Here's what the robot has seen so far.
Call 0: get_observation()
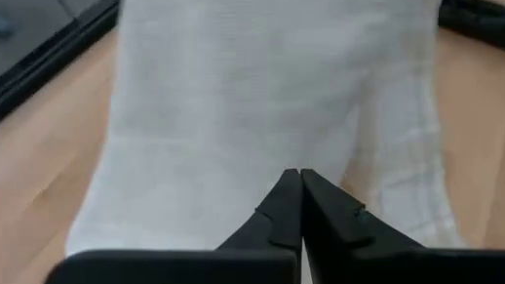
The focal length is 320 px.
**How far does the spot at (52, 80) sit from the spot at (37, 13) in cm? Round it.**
About 178 centimeters.

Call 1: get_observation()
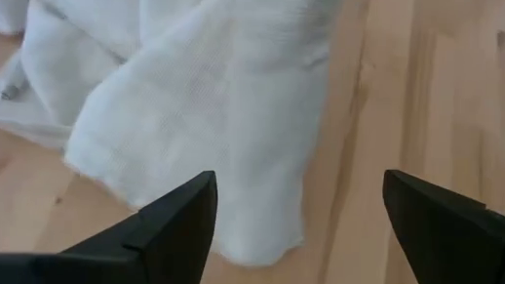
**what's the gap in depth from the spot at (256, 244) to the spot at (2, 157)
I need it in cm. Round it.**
About 4 centimeters.

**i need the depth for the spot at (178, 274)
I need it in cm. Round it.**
About 8 centimeters.

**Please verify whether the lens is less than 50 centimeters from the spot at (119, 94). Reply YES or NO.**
YES.

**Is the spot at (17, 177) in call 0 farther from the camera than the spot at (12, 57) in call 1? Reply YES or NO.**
YES.

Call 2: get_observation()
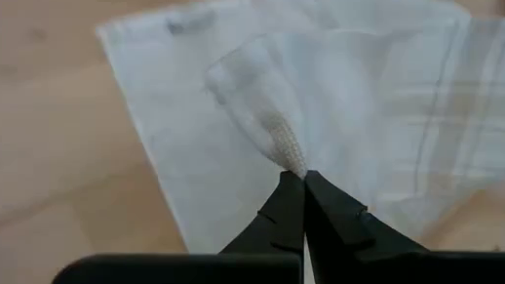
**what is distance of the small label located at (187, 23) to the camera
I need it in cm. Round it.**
About 30 centimeters.

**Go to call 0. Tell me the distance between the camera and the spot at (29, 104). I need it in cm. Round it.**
About 41 centimeters.

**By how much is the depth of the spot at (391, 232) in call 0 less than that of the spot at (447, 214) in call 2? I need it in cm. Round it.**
37 centimeters.

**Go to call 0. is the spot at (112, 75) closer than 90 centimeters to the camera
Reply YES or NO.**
YES.

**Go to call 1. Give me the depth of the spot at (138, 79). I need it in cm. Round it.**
About 19 centimeters.

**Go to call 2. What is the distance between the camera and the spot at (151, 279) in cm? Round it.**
About 4 centimeters.

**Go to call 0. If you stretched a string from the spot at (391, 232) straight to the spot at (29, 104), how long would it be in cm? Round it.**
About 46 centimeters.

